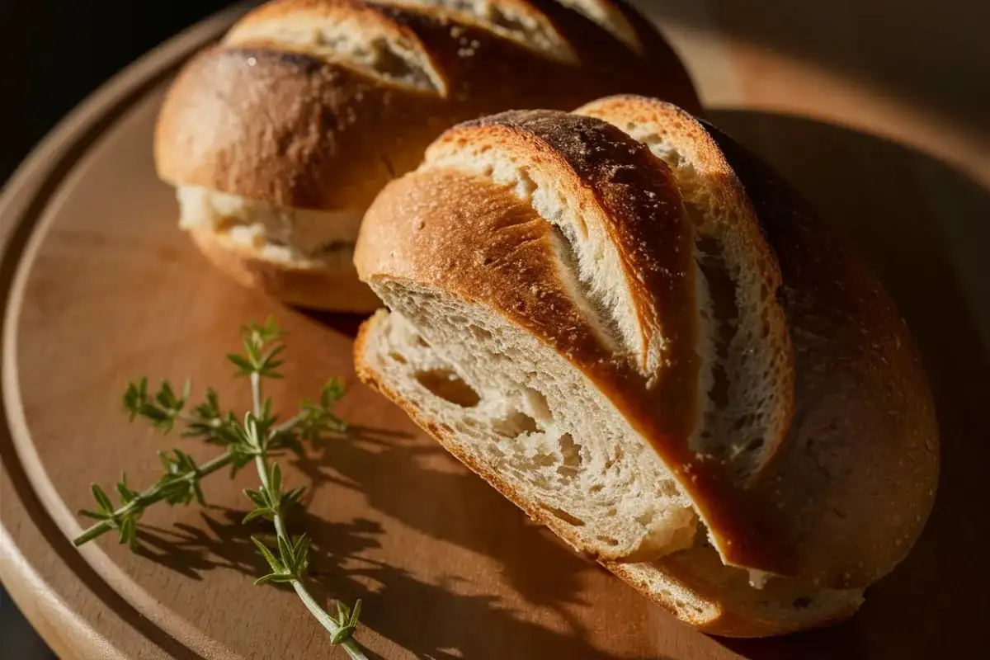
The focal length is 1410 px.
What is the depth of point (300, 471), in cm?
29.2
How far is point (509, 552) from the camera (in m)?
0.276
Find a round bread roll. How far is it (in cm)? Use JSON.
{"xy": [657, 357], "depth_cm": 23.8}
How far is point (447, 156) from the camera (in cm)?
28.2
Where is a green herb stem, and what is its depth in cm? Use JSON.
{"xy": [152, 497], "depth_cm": 27.6}
